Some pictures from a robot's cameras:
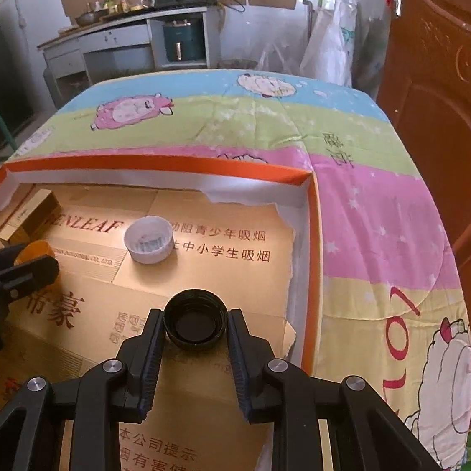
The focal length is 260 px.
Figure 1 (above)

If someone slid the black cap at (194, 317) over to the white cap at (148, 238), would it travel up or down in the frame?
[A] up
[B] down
A
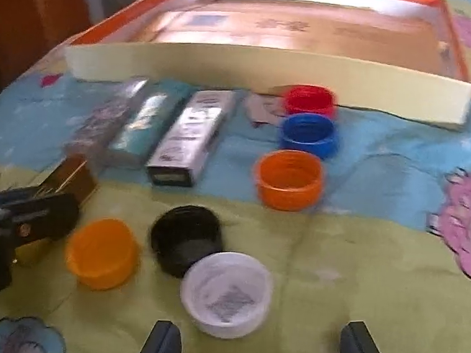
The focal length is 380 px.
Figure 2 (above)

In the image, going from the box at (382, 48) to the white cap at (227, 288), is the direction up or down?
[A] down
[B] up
A
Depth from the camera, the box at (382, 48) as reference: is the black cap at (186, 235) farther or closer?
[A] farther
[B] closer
B
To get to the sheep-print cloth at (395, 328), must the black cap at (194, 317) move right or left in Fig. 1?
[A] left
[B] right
B
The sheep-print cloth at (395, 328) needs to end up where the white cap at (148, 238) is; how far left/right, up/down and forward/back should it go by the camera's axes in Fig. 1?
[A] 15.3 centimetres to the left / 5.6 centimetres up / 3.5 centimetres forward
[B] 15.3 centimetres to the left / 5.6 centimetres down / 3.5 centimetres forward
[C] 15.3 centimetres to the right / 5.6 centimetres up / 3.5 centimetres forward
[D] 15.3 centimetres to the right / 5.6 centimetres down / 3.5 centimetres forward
A
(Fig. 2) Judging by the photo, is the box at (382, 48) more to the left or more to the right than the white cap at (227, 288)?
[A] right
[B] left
A
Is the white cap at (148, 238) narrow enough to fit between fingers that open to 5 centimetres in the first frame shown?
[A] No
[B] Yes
B
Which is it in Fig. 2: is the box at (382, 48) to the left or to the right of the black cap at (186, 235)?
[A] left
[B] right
B
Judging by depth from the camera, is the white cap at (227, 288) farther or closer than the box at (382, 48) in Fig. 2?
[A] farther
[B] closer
B
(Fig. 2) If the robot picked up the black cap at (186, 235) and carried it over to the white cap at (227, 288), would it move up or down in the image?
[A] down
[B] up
A
